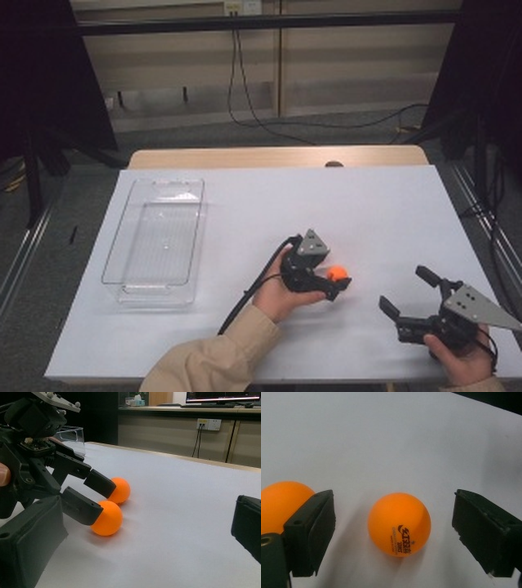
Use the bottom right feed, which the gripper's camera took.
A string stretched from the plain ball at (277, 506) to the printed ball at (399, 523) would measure 0.066 m.
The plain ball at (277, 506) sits 0.089 m from the camera.
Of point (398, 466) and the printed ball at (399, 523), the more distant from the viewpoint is point (398, 466).
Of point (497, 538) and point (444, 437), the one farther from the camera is point (444, 437).
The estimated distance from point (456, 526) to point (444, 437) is 0.160 m.
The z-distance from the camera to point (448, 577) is 0.123 m.
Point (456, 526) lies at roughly 0.098 m from the camera.
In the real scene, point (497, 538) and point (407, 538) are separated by 0.043 m, point to point.
